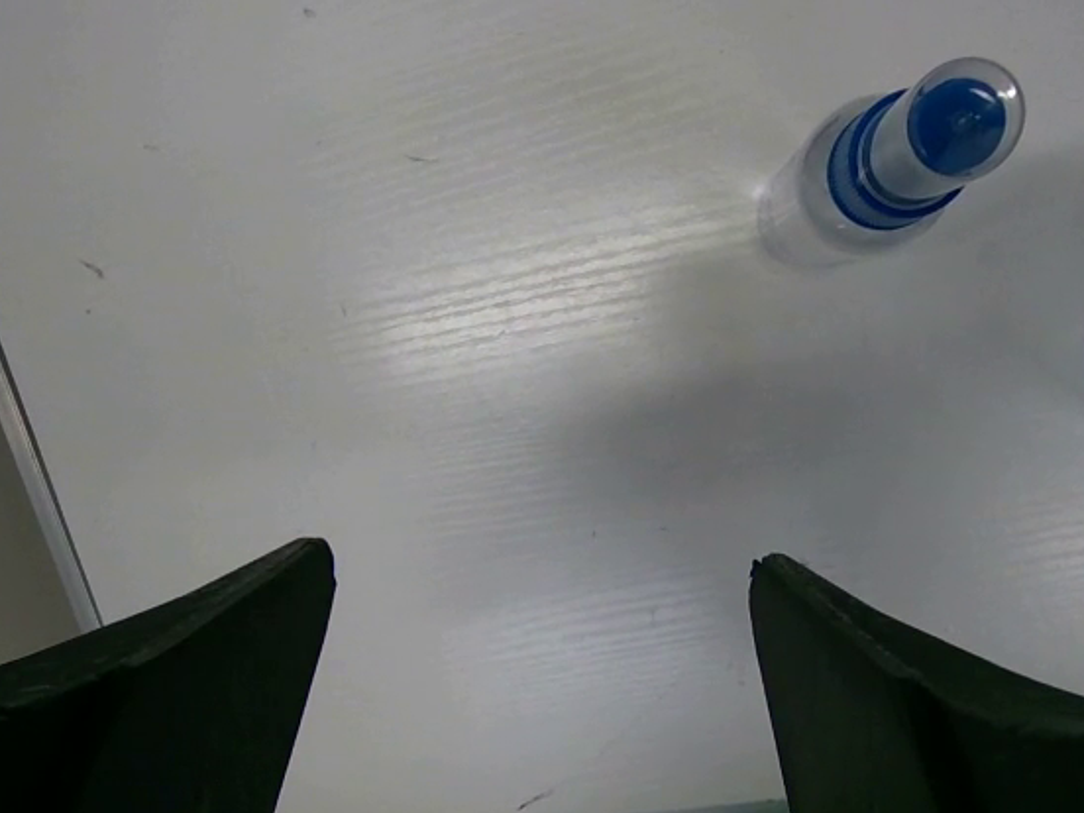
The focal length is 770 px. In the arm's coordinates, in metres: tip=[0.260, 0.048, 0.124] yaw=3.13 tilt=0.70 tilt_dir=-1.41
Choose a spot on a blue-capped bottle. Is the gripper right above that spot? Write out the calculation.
Blue-capped bottle: at (878, 171)
Spot straight below the gripper: (599, 465)
Gap right in the image ≈ 0.057 m
Gap up in the image ≈ 0.071 m
Image right, in the arm's axes = (cos(yaw), sin(yaw)) = (cos(3.13), sin(3.13)) = (-1.000, 0.012)
Image up, in the arm's axes = (-sin(yaw), cos(yaw)) = (-0.012, -1.000)
Move = gap right * image right + gap up * image up = 0.057 * (-1.000, 0.012) + 0.071 * (-0.012, -1.000) = (-0.058, -0.070) m
Target = tip + move = (0.260, 0.048) + (-0.058, -0.070) = (0.202, -0.022) m
Distance to move = sqrt((-0.058)^2 + (-0.070)^2) = 0.091 m
Lined up (within 0.02 m)? 0.091 >= 0.02, so no
